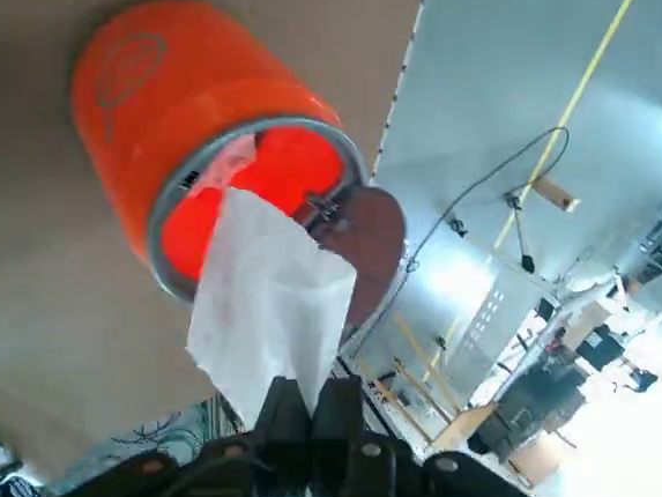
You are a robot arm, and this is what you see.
Question: Could you tell me how far apart the orange bin seen at column 193, row 127 and point column 645, row 326 really are? In meters, please. Roughly is fine.
Answer: about 5.6m

Question: What distance is there between point column 638, row 443 and point column 458, row 384? In meters, please. Roughly is fine.
Answer: about 2.7m

Question: Can you see whether point column 645, row 326 or the orange bin seen at column 193, row 127 is farther from the camera?
Answer: point column 645, row 326

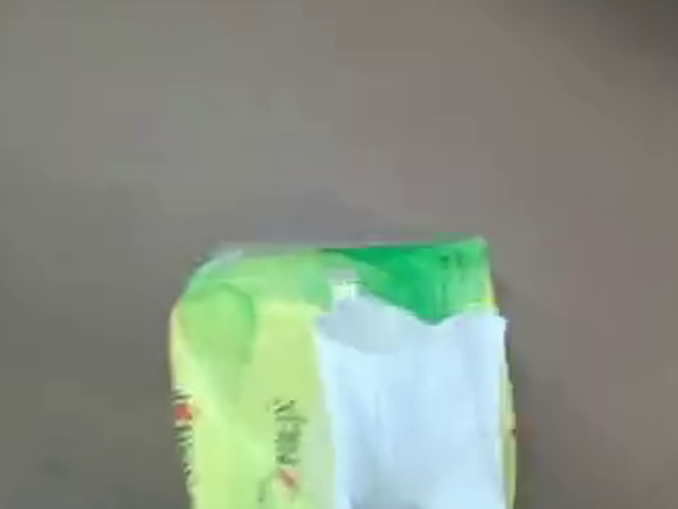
Question: Could you tell me how far apart point column 298, row 483 and point column 144, row 477 really are? In meters, please. Roughly is fine.
Answer: about 0.1m

Question: What distance is there between point column 56, row 407 and point column 670, row 66? In meters, please. Roughly is fine.
Answer: about 0.3m

Question: Can you see whether point column 109, row 364 or point column 298, row 483 is farther from the camera?
Answer: point column 109, row 364

